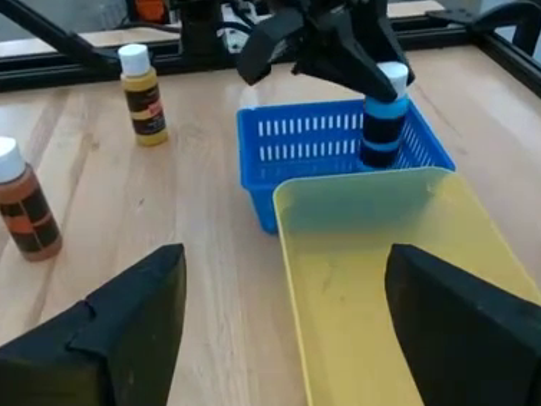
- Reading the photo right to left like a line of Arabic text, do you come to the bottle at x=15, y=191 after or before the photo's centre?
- after
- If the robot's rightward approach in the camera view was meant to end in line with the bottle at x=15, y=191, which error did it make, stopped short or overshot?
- overshot
